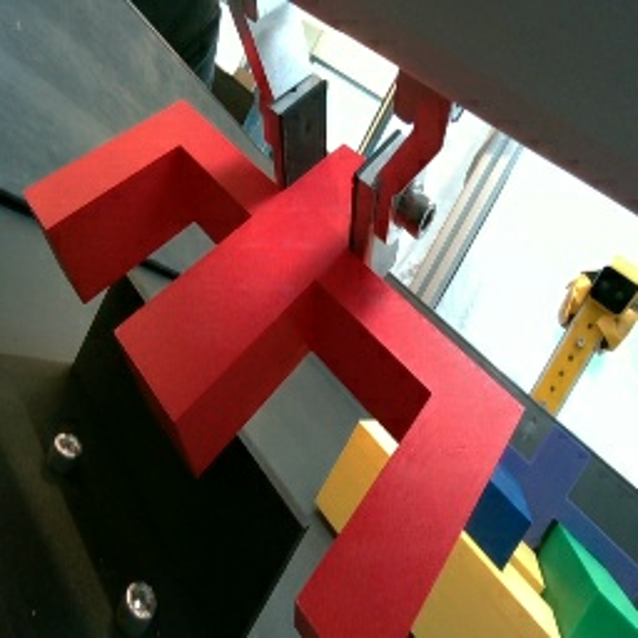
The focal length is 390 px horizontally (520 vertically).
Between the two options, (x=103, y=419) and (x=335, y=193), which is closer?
(x=335, y=193)

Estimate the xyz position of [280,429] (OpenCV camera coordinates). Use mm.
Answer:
(-25, 66, 306)

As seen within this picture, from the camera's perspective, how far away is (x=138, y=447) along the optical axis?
152 mm

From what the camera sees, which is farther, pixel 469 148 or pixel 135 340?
pixel 469 148

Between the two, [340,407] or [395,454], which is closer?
[395,454]

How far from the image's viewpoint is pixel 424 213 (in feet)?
0.375

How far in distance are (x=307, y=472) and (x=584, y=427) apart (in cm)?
47.5

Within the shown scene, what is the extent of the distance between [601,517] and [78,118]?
0.601 m

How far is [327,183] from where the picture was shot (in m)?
0.143

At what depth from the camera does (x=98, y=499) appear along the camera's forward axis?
13.4cm

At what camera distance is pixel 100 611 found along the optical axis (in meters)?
0.108

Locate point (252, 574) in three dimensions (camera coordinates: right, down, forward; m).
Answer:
(-0.019, 0.062, 0.124)

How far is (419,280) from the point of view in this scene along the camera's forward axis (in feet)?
2.080

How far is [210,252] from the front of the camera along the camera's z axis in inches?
4.88

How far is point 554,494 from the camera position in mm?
320

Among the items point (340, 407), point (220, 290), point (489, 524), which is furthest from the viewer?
point (340, 407)

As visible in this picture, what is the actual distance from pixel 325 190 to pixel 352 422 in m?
0.358

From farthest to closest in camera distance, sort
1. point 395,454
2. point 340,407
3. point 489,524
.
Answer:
1. point 340,407
2. point 489,524
3. point 395,454

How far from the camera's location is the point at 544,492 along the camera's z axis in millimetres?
322

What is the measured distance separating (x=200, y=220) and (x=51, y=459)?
8.3 centimetres

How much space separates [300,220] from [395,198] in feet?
0.117

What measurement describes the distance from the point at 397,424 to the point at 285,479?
14.9 centimetres

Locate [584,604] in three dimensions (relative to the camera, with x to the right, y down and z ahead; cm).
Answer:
(14.1, 11.2, 20.0)
